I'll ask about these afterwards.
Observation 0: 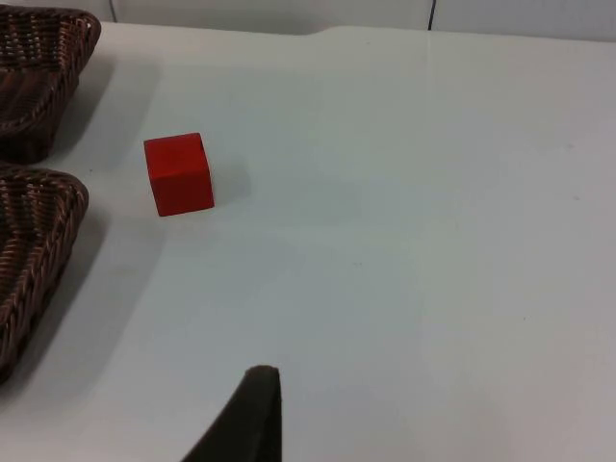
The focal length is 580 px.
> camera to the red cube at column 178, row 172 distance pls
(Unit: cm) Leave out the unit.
48.6
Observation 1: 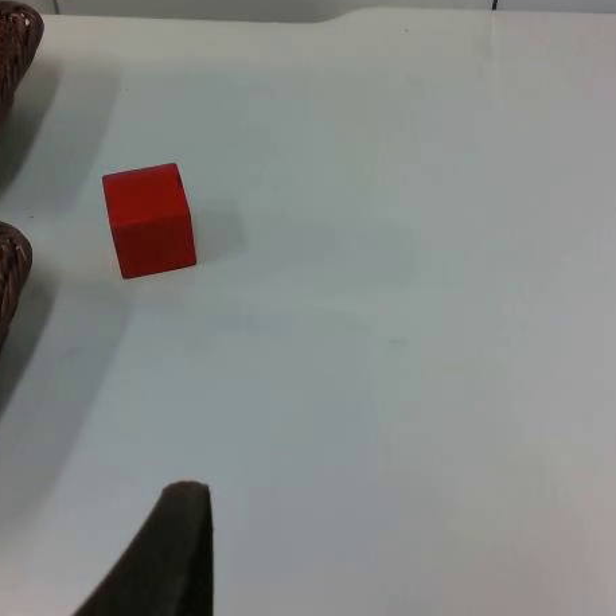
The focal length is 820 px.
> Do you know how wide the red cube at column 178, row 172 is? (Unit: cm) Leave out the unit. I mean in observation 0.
4.9
